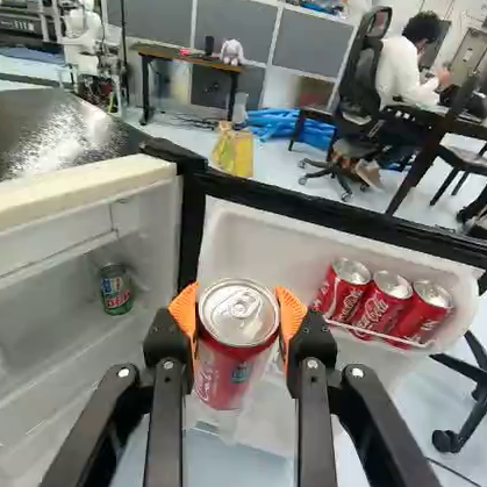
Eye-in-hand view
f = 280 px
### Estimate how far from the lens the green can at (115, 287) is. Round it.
~0.58 m

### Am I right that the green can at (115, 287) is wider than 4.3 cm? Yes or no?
Yes

